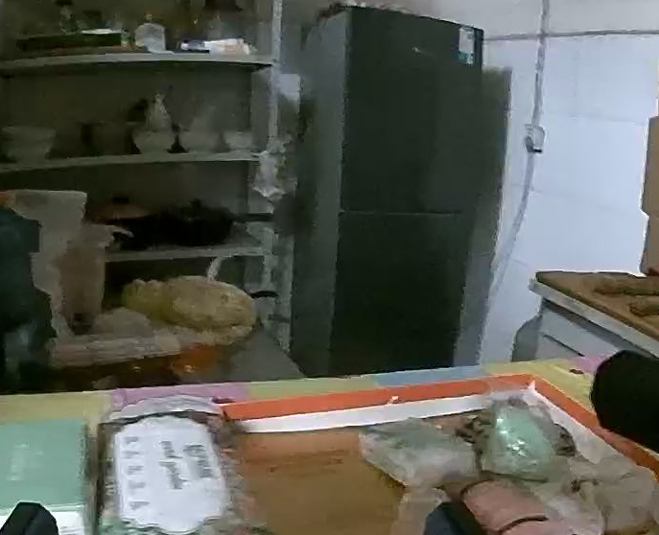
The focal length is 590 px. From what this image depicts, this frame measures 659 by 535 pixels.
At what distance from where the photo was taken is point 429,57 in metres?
1.945

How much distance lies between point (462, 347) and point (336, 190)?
0.941 m

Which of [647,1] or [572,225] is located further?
[572,225]

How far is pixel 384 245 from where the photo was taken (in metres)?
2.104

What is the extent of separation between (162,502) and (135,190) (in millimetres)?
2014

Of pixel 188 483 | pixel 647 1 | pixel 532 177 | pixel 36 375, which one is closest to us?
pixel 188 483

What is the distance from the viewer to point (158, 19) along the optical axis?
2071mm

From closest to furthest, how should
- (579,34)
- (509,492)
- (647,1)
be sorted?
(509,492), (647,1), (579,34)

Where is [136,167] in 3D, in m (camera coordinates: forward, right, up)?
(2.093, -0.703, 0.387)

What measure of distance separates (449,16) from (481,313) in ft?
4.359

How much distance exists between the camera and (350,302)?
2.107 m

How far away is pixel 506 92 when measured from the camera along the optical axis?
7.223 feet

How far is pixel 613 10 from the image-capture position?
165.1 cm

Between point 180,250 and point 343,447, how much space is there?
167.9cm

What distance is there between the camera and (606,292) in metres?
1.247

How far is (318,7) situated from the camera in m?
2.311

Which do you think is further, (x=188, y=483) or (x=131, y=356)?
(x=131, y=356)

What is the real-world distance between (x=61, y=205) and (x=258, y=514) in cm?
119.1

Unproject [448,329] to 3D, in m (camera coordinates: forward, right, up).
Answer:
(2.374, 0.489, -0.243)

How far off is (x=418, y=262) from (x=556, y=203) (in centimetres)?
56.6

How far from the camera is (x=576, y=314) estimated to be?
1.252 meters

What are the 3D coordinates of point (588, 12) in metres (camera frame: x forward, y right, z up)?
(1.757, 0.905, 0.892)

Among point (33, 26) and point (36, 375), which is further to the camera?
point (33, 26)
